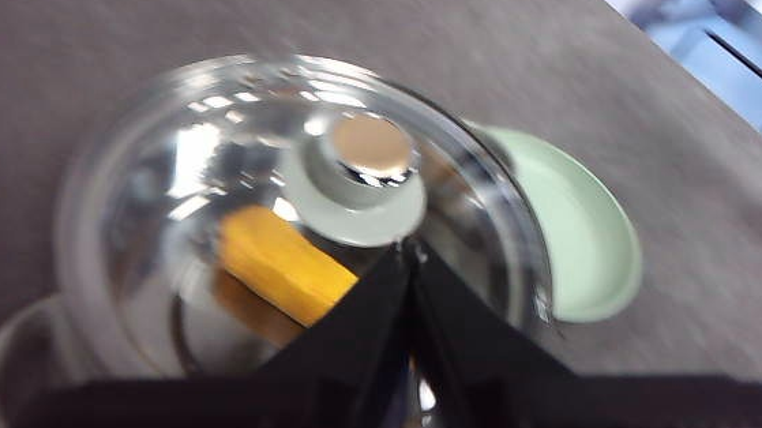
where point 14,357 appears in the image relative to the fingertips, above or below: below
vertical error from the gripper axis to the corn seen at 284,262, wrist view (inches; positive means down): 3.8
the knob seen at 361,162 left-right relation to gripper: left
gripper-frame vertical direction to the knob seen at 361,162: down
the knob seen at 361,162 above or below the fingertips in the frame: above
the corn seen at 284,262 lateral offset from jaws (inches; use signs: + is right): -2.4
